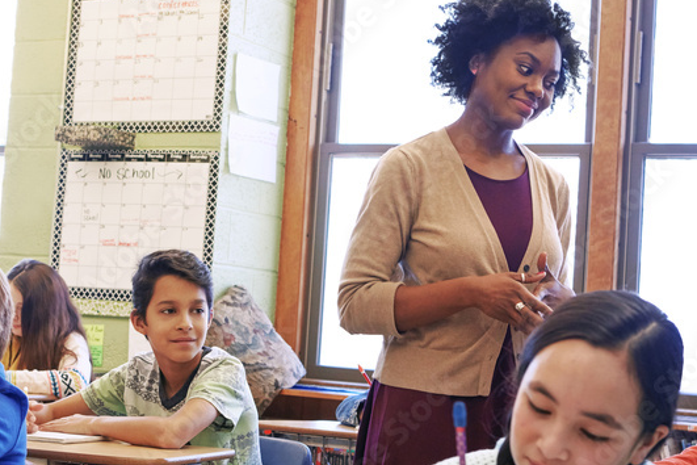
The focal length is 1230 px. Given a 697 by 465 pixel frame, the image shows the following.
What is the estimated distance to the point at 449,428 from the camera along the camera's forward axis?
192 cm

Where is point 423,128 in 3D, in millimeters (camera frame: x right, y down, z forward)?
(280, -393, 4633)

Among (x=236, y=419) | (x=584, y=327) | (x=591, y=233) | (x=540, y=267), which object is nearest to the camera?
(x=584, y=327)

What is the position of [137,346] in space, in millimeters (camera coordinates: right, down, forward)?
(-762, 410, 4390)

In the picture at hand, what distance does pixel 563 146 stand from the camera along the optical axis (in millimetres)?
4371

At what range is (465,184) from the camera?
206 cm

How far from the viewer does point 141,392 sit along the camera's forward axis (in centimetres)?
283

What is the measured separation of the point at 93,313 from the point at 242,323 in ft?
1.94

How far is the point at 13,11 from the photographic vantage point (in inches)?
212

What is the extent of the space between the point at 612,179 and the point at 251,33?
4.57 ft

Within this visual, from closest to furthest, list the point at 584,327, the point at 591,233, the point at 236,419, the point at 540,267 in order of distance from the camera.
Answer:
the point at 584,327, the point at 540,267, the point at 236,419, the point at 591,233

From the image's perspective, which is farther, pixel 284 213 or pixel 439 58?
pixel 284 213

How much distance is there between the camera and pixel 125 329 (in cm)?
443

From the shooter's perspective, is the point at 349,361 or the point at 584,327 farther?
the point at 349,361

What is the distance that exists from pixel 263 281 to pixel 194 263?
5.79 feet

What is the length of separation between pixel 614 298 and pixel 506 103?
2.69 feet

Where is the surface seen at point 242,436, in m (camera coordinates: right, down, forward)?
(-0.23, 0.45, 2.67)

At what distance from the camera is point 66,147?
461 centimetres

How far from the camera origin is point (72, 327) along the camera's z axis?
12.5 ft

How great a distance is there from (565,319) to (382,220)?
80cm

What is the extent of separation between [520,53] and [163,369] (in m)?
1.18

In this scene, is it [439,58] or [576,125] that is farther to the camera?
[576,125]

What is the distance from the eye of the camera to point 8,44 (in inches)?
213
